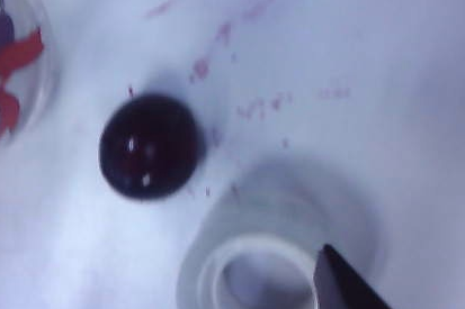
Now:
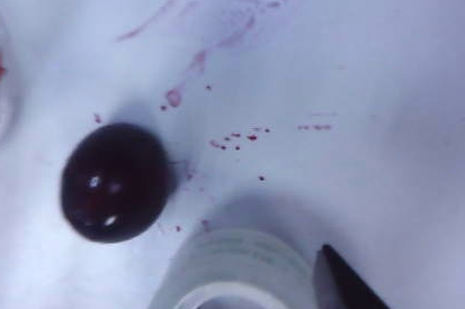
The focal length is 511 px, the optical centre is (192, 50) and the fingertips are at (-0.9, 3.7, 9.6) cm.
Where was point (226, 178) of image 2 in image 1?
[253, 144]
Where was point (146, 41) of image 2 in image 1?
[174, 15]
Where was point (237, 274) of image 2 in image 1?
[264, 227]
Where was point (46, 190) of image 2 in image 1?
[86, 157]
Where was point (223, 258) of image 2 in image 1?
[251, 214]
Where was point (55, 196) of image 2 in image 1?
[97, 160]
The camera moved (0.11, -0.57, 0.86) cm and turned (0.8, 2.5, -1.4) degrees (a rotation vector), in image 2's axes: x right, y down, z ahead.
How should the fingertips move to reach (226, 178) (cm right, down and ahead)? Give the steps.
In image 1: (253, 144)
Lens distortion: small
Corrected for the turn = (253, 144) rotated by (-0.8, -2.5, 1.4) degrees = (228, 152)
Disparity in y = 152 - 178 = -26 px
Pixels from centre = 152 - 50 = 102 px
Depth = (focal length × move down - pixels from centre × move ahead) / disparity = (511 × (-0.57) - 102 × 0.86) / (-26) = (-291.27 - 87.72) / (-26) = -378.99 / (-26) = 14.6 cm
Right of the camera = (x - centre x) × depth / focal length = (226 - 192) × 14.6 / 511 = 1.0 cm
Down from the camera = (y - centre y) × depth / focal length = (178 - 50) × 14.6 / 511 = 3.7 cm
From the fingertips = (right, down, depth) - fingertips = (1.0, 3.7, 14.6) - (-0.9, 3.7, 9.6) = (1.9, 0.0, 5.0) cm
Between the fingers? no
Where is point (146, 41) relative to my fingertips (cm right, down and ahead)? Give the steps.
In image 1: (174, 15)
Lens distortion: small
Corrected for the turn = (174, 15) rotated by (-0.8, -2.5, 1.4) degrees = (152, 21)
Disparity in y = 21 - 41 = -20 px
Pixels from centre = 21 - 50 = -29 px
Depth = (focal length × move down - pixels from centre × move ahead) / disparity = (511 × (-0.57) - (-29) × 0.86) / (-20) = (-291.27 - (-24.94)) / (-20) = -266.33 / (-20) = 13.3 cm
Right of the camera = (x - centre x) × depth / focal length = (146 - 192) × 13.3 / 511 = -1.2 cm
Down from the camera = (y - centre y) × depth / focal length = (41 - 50) × 13.3 / 511 = -0.2 cm
From the fingertips = (right, down, depth) - fingertips = (-1.2, -0.2, 13.3) - (-0.9, 3.7, 9.6) = (-0.3, -3.9, 3.7) cm
Between the fingers? no
